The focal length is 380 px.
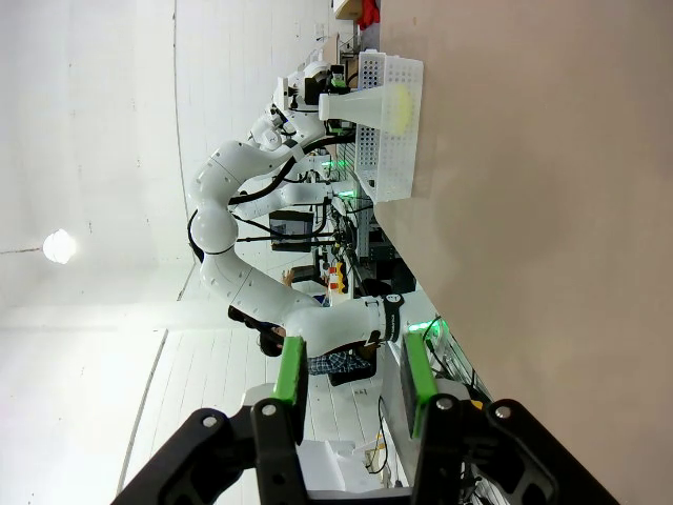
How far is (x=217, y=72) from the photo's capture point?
11.901 feet

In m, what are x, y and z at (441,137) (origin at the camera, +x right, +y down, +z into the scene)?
(0.165, -0.195, 0.580)

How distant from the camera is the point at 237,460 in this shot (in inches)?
3.89

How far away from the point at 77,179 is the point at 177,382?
8.756 ft

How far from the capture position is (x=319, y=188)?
2053mm

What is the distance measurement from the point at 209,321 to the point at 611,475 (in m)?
3.828

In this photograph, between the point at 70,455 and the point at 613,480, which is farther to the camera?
the point at 70,455

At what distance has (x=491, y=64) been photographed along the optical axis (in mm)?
403

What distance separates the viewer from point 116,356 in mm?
3143

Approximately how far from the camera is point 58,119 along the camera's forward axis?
3299mm

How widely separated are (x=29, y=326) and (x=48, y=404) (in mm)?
1410

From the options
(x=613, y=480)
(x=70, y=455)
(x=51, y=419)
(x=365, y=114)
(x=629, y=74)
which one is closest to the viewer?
(x=629, y=74)

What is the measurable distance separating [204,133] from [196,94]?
17.74 inches

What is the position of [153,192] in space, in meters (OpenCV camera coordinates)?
(-2.130, -0.760, 3.980)

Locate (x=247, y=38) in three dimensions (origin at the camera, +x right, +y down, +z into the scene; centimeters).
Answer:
(-97.8, -235.9, 354.7)

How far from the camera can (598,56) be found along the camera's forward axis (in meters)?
0.236

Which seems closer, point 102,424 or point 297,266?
point 102,424

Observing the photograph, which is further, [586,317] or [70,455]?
[70,455]

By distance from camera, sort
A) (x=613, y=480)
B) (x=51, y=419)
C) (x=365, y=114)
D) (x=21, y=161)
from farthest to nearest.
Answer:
(x=21, y=161)
(x=51, y=419)
(x=365, y=114)
(x=613, y=480)

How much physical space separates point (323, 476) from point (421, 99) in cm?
113.0

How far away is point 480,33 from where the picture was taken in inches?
16.33

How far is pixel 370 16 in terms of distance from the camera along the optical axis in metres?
3.559

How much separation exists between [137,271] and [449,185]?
4678 mm
